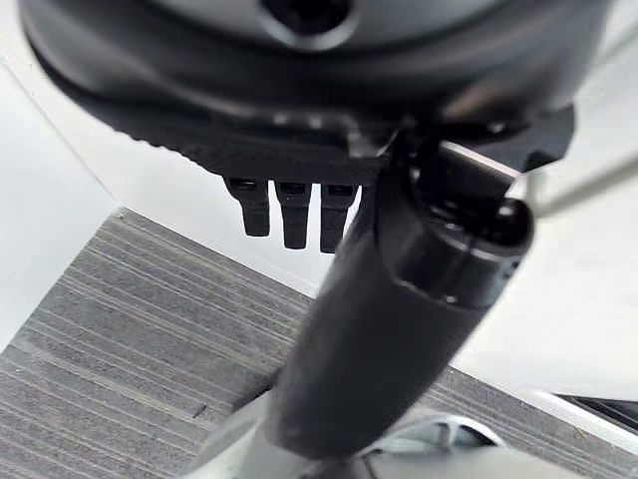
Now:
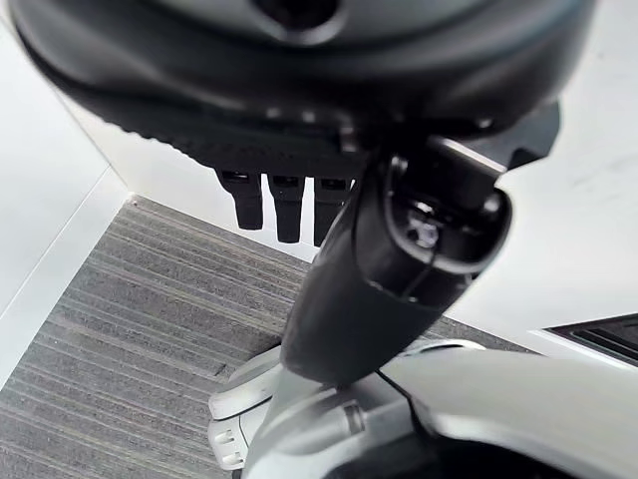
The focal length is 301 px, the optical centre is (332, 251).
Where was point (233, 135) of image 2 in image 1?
on the gripper
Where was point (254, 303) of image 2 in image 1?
[244, 338]
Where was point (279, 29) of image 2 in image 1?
moved
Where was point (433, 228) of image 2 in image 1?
moved
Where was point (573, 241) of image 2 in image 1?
[609, 352]
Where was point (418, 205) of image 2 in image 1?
moved
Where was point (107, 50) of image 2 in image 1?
on the gripper
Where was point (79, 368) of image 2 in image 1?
[42, 401]
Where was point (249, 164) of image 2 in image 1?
on the gripper
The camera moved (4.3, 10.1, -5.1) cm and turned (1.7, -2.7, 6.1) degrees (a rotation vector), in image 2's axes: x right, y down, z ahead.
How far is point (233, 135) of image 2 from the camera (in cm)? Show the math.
Match in image 1: it moves with the camera, so can't triangulate
Estimated depth ≈ 6.4 cm
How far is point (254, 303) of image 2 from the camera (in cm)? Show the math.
Match in image 1: (244, 338)
Lens distortion: small
Corrected for the turn = (244, 338) rotated by (-1.7, 2.7, -6.1) degrees = (269, 355)
Shift in y = 355 − 303 = 52 px
Pixels from centre = 355 − 251 = 104 px
Depth = (focal length × move down − pixels from centre × move ahead) / shift = (301 × 10.1 − 104 × (-5.1)) / 52 = (3040.1 − (-530.4)) / 52 = 3570.5 / 52 = 68.7 cm
